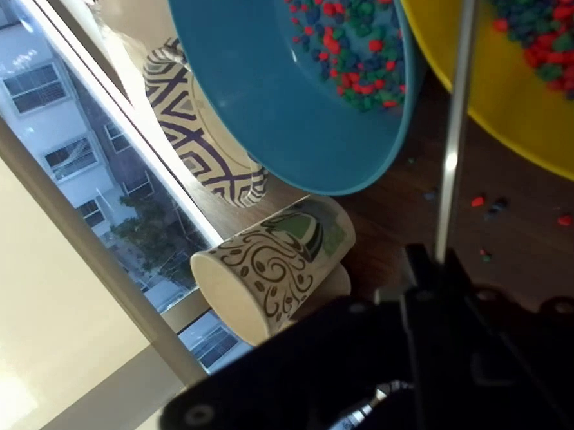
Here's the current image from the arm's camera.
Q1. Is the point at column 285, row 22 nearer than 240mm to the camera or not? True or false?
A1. False

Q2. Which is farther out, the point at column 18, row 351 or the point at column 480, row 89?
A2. point at column 18, row 351

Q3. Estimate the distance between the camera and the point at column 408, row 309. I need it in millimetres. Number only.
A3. 116

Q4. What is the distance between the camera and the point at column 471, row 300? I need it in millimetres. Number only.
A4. 120

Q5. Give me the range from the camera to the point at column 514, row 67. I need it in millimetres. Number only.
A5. 179

